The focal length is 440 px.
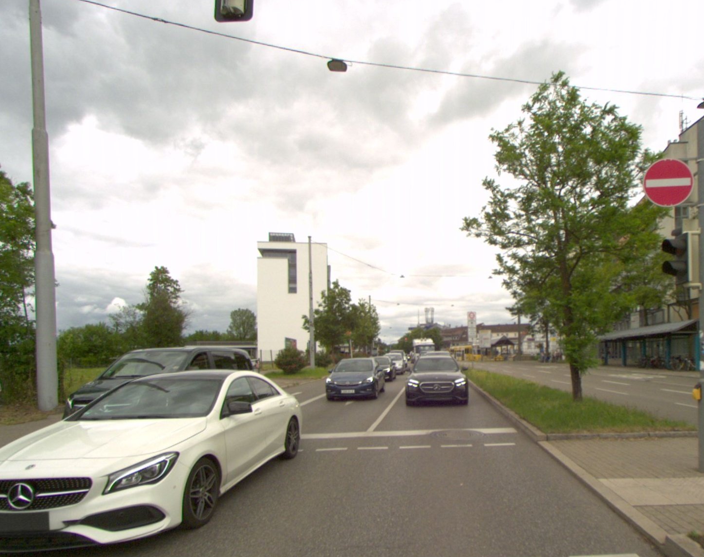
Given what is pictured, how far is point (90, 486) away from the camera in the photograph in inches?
141

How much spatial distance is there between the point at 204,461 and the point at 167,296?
6759 cm

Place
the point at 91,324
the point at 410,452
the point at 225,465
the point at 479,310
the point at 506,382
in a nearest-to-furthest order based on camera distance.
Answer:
the point at 225,465 < the point at 410,452 < the point at 506,382 < the point at 479,310 < the point at 91,324

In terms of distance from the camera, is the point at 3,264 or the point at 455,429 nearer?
the point at 455,429

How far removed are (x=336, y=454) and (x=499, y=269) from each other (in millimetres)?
7500

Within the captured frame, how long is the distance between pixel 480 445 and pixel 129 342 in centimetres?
6560

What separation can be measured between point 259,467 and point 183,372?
4651mm

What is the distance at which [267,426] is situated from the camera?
19.2 feet

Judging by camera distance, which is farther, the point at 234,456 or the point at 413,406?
the point at 413,406

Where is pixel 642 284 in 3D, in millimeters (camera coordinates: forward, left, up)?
(36072, -25725, -246)

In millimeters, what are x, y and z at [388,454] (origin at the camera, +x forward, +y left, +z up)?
(7115, -627, -2929)

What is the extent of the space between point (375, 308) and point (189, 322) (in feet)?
88.3

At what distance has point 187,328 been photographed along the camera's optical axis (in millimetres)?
69474

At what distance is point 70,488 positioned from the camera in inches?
139

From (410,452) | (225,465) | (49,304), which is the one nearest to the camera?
(225,465)

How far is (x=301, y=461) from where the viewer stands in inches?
277

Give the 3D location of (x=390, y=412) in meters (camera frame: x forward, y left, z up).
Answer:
(12.19, -1.13, -3.77)

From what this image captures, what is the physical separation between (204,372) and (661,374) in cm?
2957

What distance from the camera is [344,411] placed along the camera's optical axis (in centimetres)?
1305

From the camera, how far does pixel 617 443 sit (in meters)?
6.15

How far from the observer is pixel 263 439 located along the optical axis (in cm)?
564

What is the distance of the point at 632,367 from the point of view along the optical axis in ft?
111

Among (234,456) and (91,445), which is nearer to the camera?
(91,445)
